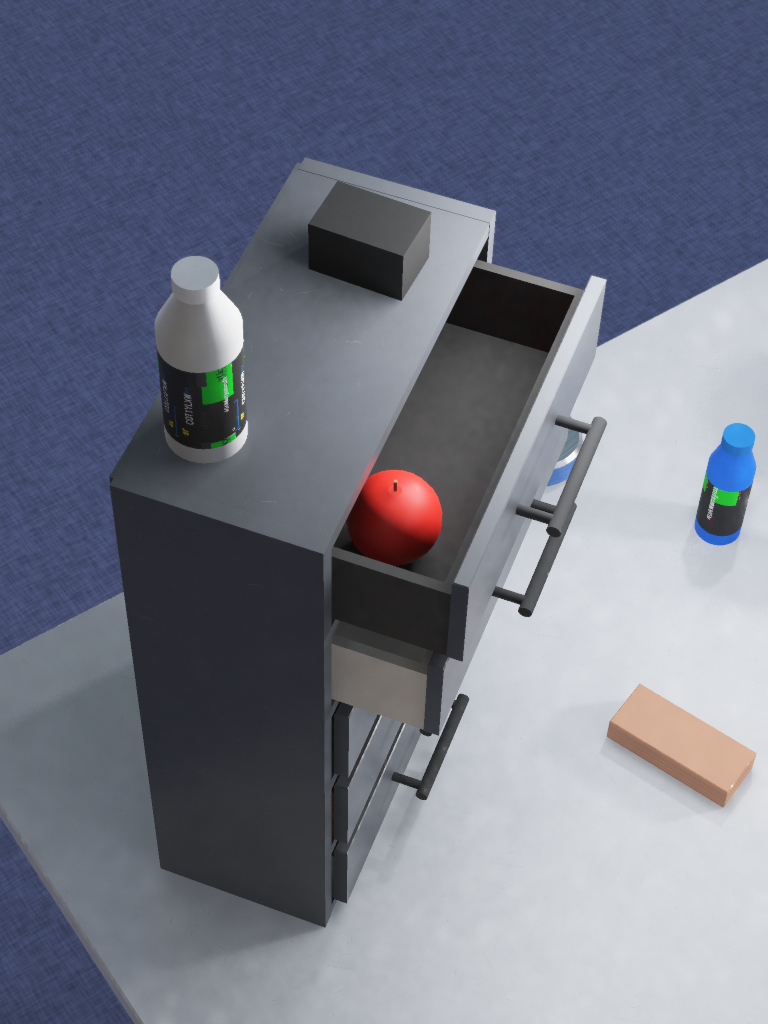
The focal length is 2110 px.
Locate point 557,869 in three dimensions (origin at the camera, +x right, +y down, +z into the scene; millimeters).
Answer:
(151, 312, 1843)

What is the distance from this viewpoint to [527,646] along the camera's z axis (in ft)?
6.516

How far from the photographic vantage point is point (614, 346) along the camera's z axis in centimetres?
222.2

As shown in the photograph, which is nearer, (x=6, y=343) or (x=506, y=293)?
(x=506, y=293)

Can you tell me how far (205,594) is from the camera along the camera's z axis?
1.472 meters

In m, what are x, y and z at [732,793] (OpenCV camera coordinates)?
(0.311, 0.251, 1.886)

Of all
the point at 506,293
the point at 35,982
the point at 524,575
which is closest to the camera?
the point at 506,293

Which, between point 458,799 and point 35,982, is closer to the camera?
point 458,799

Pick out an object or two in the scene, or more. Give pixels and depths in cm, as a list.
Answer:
- block [369,240]: 149.5 cm

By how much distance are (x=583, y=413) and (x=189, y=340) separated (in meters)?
0.889

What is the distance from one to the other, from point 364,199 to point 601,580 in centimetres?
63.2

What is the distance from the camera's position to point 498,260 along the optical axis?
3551mm

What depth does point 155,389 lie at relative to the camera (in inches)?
132.29

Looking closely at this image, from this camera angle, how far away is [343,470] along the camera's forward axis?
4.677ft

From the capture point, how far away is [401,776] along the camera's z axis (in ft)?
5.986

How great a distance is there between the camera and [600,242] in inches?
141.02

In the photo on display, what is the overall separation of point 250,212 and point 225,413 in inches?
89.13

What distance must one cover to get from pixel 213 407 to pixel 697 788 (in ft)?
2.339
